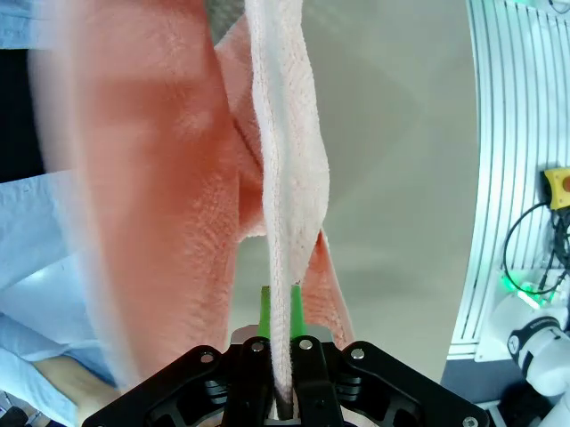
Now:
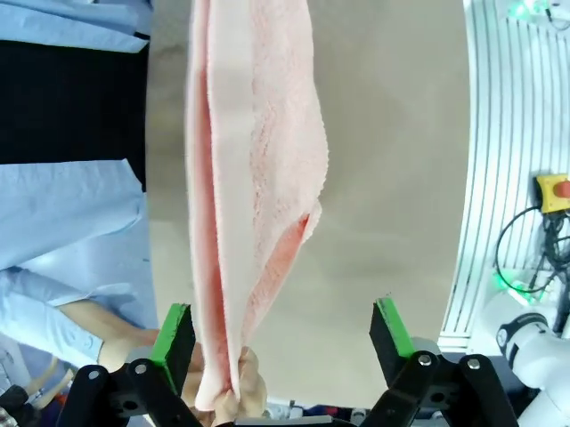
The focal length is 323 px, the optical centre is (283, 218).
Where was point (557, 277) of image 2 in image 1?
[567, 276]
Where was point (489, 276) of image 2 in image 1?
[497, 278]
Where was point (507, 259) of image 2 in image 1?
[515, 259]
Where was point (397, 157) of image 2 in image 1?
[398, 158]
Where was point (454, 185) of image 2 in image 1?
[462, 186]
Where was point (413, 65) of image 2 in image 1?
[411, 52]
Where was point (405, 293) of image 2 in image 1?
[411, 307]
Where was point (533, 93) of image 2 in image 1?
[537, 81]
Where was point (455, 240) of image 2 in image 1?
[464, 247]
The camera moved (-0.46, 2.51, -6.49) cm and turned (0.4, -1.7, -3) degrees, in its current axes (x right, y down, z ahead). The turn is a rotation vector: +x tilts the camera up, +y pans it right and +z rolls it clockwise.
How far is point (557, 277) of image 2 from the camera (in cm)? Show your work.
Match in image 1: (567, 276)
Lens distortion: too large to triangulate
Depth by eye ~ 55.8 cm
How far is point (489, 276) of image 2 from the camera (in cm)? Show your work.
Match in image 1: (497, 278)
Lens distortion: too large to triangulate
Depth by eye ~ 63.8 cm
